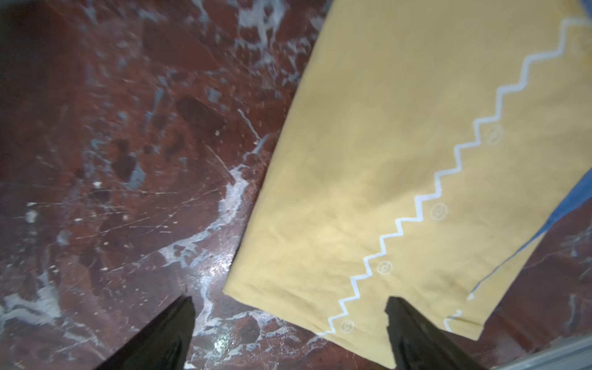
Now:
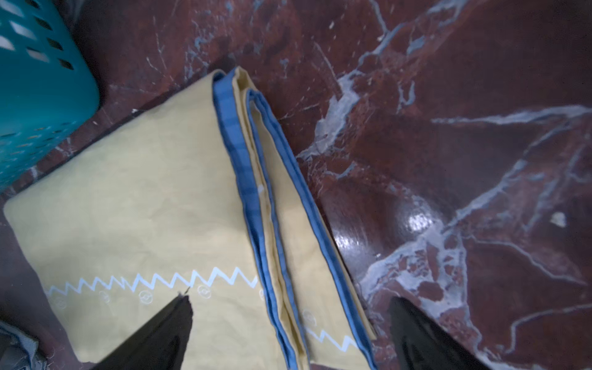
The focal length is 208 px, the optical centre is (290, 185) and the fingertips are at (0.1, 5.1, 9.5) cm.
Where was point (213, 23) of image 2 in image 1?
[108, 128]
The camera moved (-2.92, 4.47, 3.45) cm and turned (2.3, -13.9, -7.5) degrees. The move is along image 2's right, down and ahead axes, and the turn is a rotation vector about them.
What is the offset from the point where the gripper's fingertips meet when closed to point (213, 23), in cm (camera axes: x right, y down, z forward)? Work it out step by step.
In image 1: (108, 128)
Lens distortion: small
Corrected for the turn = (108, 128) rotated by (-2.3, 13.9, 7.5) degrees = (191, 128)
Parallax in y = 128 - 23 = 105 px
Pixels from centre = 128 - 185 = -57 px
Depth = (focal length * move down - pixels from centre * move ahead) / parallax = (208 * 4.47 - (-57) * 3.45) / 105 = (929.76 - (-196.65)) / 105 = 1126.41 / 105 = 10.7 cm
Right of the camera ≈ -4.0 cm
Down from the camera ≈ -7.8 cm
From the fingertips = (right, down, depth) - fingertips = (-4.0, -7.8, 10.7) - (0.1, 5.1, 9.5) = (-4.1, -12.9, 1.2) cm
If I closed now, would that point be between the fingertips? no
